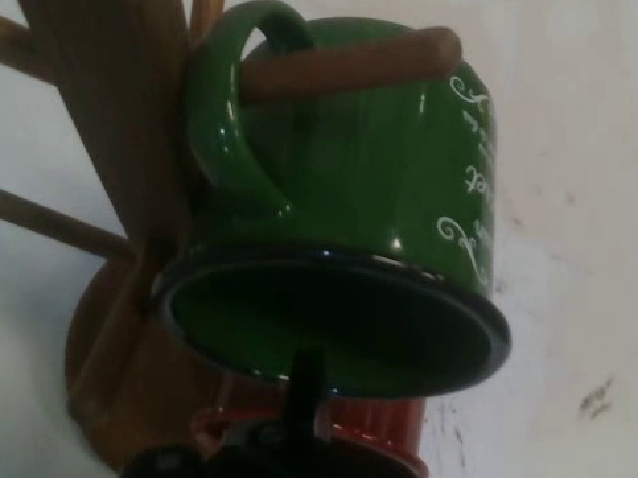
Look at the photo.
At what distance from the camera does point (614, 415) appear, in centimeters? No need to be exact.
That's 40cm.
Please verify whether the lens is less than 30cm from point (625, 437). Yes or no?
No
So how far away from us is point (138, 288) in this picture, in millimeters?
214mm.
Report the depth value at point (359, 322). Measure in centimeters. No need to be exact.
Roughly 23cm.
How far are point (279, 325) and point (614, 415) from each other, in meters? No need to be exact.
That's roughly 0.25m.
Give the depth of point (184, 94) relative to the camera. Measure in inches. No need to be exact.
Its depth is about 6in.
